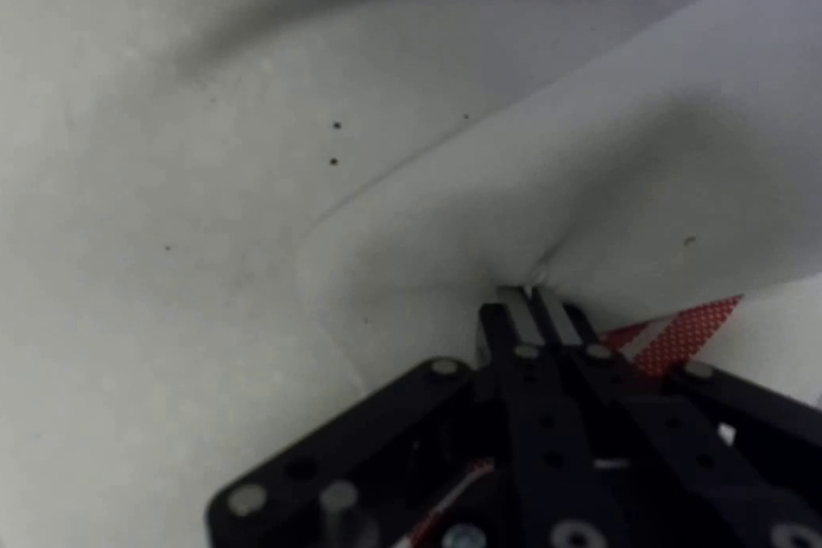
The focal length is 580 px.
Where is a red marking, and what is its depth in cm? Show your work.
Pixel: (693, 326)
Edges: (674, 317), (703, 344)
Size in the image = √((703 - 674)² + (344 - 317)²) = 40 px
Actual size ≈ 1.2 cm
Distance = focal length × actual size / size in the image = 580 × 1.2 / 40 = 17.4 cm
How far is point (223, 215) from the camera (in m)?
0.17
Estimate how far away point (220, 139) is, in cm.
16.7
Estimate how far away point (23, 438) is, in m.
0.17
